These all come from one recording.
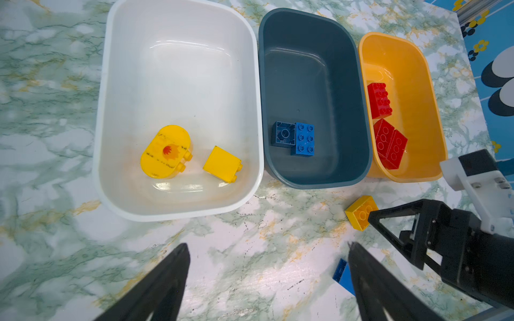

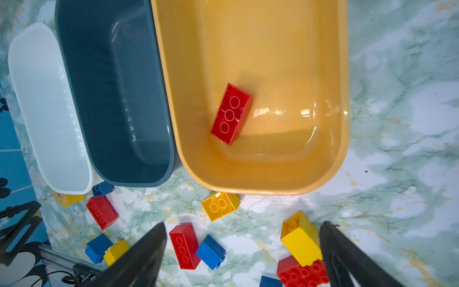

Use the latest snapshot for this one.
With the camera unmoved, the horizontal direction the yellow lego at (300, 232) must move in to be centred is left.
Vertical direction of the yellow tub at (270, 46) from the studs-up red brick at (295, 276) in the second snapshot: up
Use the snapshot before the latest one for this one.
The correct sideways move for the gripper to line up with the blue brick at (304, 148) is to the right.
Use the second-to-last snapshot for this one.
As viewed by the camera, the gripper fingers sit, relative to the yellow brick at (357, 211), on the left.
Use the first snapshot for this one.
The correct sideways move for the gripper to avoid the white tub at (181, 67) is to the right.
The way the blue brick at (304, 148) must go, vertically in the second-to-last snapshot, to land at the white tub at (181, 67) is up.
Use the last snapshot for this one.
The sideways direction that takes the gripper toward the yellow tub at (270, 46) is right.
